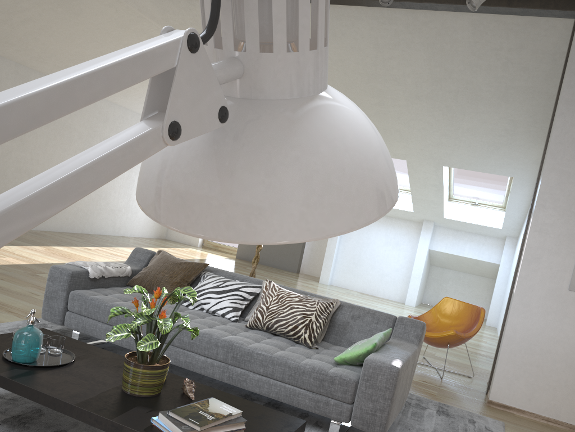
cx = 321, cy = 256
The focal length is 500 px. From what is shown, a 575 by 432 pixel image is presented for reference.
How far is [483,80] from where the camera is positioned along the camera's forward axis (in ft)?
19.0

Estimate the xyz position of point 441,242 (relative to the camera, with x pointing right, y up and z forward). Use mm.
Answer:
(2350, 301, 9836)

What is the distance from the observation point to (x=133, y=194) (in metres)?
11.5

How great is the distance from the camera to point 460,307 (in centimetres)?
536

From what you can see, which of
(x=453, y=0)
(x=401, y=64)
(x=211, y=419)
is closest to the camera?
(x=211, y=419)

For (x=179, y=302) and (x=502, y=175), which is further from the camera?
(x=502, y=175)

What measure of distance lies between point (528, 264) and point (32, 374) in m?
3.60

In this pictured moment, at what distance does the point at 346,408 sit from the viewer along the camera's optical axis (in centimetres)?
278

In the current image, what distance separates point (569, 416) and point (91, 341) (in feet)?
12.4

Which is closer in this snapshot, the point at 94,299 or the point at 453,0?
the point at 94,299

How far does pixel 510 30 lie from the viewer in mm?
5020

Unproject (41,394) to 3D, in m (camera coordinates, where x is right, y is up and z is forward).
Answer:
(-1.11, -0.54, 1.98)

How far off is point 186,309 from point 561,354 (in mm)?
2996

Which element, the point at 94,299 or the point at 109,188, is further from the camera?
the point at 109,188

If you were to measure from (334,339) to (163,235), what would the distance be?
33.6 ft

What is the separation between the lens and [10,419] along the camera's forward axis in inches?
92.2

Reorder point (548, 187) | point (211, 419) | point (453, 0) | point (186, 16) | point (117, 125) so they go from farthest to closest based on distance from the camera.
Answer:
point (117, 125), point (186, 16), point (453, 0), point (548, 187), point (211, 419)

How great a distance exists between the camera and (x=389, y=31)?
5550mm

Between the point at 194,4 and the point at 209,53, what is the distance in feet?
22.3

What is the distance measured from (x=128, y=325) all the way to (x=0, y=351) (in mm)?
670

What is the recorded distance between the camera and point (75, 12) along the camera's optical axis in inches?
280

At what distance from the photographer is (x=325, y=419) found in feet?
10.3

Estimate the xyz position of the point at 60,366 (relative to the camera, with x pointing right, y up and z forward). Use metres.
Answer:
(-1.19, -0.50, 2.27)
